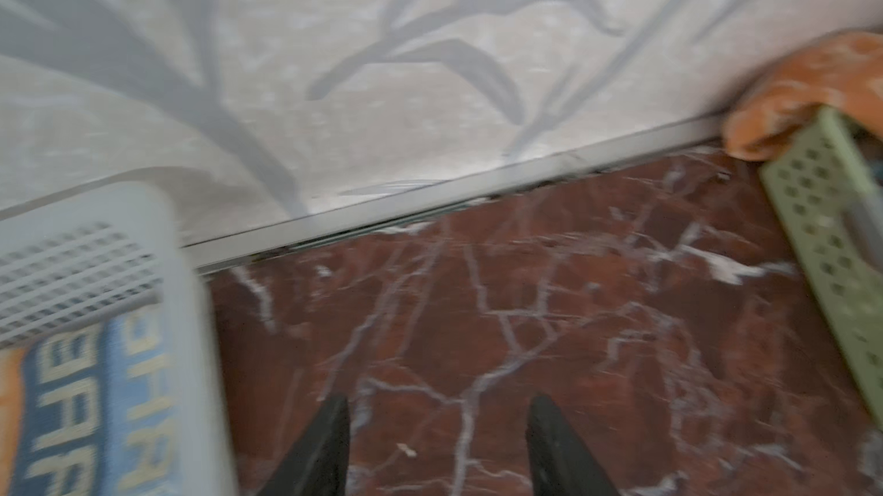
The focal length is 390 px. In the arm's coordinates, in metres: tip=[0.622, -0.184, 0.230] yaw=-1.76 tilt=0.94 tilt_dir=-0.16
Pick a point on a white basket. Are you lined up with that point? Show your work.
White basket: at (69, 263)
Going straight down, the gripper lands at: (448, 413)
Offset right in the picture ≈ -0.258 m
Offset up in the picture ≈ 0.089 m
Picture right, in the arm's axes = (cos(yaw), sin(yaw)) = (cos(-1.76), sin(-1.76)) = (-0.188, -0.982)
Picture up, in the arm's axes = (-sin(yaw), cos(yaw)) = (0.982, -0.188)
Move = offset right × picture right + offset up × picture up = -0.258 × (-0.188, -0.982) + 0.089 × (0.982, -0.188) = (0.136, 0.237) m
Goal = tip + move = (0.622, -0.184) + (0.136, 0.237) = (0.758, 0.053) m
Length of the move = √(0.136² + 0.237²) = 0.273 m
Lined up (within 0.02 m)? 0.273 ≥ 0.02, so no
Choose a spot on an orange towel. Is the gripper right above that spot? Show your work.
Orange towel: at (862, 69)
Going straight down, the gripper lands at: (448, 413)
Offset right in the picture ≈ 0.297 m
Offset up in the picture ≈ 0.198 m
Picture right, in the arm's axes = (cos(yaw), sin(yaw)) = (cos(-1.76), sin(-1.76)) = (-0.188, -0.982)
Picture up, in the arm's axes = (-sin(yaw), cos(yaw)) = (0.982, -0.188)
Move = offset right × picture right + offset up × picture up = 0.297 × (-0.188, -0.982) + 0.198 × (0.982, -0.188) = (0.139, -0.329) m
Goal = tip + move = (0.622, -0.184) + (0.139, -0.329) = (0.761, -0.513) m
Length of the move = √(0.139² + (-0.329)²) = 0.357 m
Lined up (within 0.02 m)? 0.357 ≥ 0.02, so no
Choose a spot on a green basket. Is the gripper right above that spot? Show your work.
Green basket: at (881, 321)
Going straight down, the gripper lands at: (448, 413)
Offset right in the picture ≈ 0.283 m
Offset up in the picture ≈ 0.047 m
Picture right, in the arm's axes = (cos(yaw), sin(yaw)) = (cos(-1.76), sin(-1.76)) = (-0.188, -0.982)
Picture up, in the arm's axes = (-sin(yaw), cos(yaw)) = (0.982, -0.188)
Move = offset right × picture right + offset up × picture up = 0.283 × (-0.188, -0.982) + 0.047 × (0.982, -0.188) = (-0.007, -0.287) m
Goal = tip + move = (0.622, -0.184) + (-0.007, -0.287) = (0.615, -0.471) m
Length of the move = √((-0.007)² + (-0.287)²) = 0.287 m
Lined up (within 0.02 m)? 0.287 ≥ 0.02, so no
